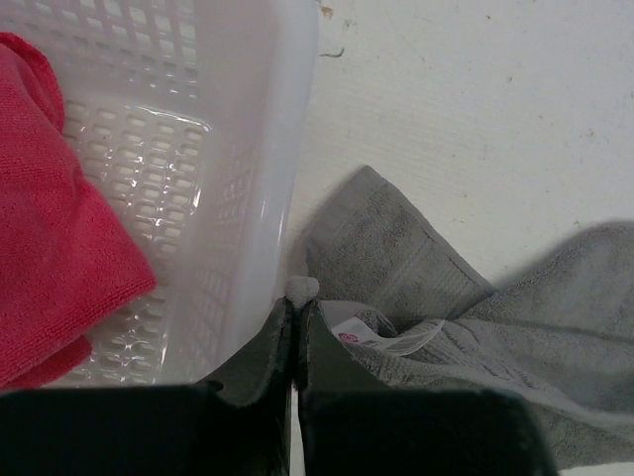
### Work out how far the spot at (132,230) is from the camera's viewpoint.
21.0 cm, roughly.

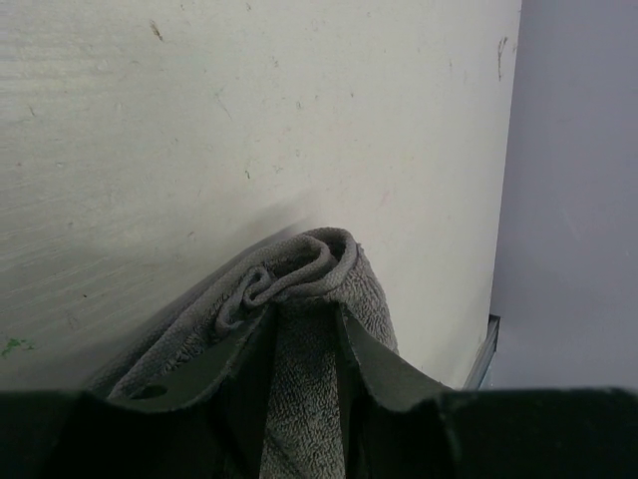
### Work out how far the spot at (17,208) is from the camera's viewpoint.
8.8 cm, roughly.

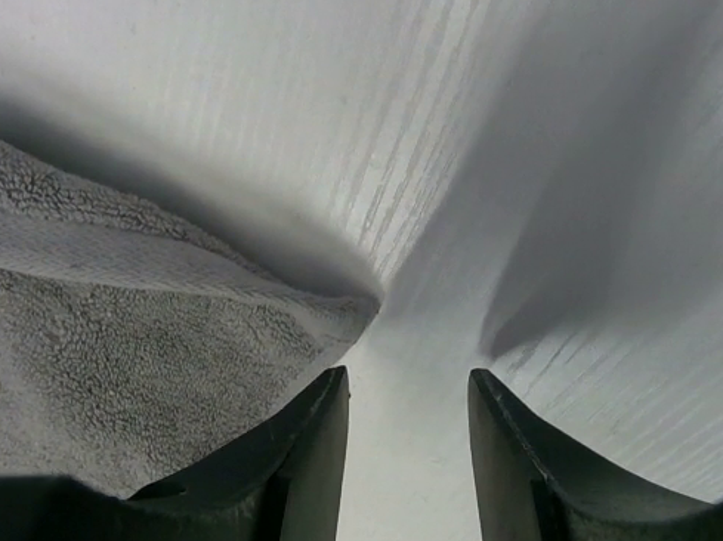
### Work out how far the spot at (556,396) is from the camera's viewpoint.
14.8 cm, roughly.

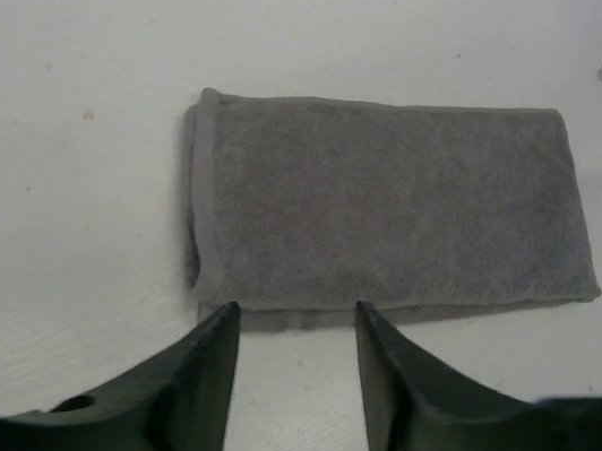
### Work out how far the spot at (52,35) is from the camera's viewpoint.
33.6 cm, roughly.

